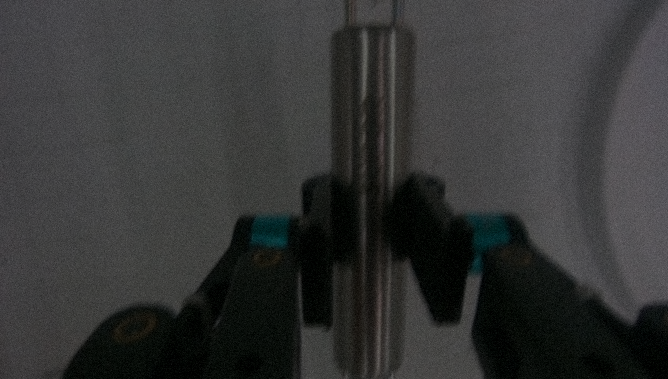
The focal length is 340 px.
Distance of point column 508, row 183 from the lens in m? 0.144
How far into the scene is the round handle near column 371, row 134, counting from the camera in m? 0.086
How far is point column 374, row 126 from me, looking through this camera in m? 0.086
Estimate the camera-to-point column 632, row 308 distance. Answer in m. 0.147
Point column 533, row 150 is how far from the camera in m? 0.143
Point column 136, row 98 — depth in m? 0.136
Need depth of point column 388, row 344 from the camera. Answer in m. 0.095
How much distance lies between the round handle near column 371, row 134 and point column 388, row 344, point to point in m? 0.058
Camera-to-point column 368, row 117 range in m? 0.085
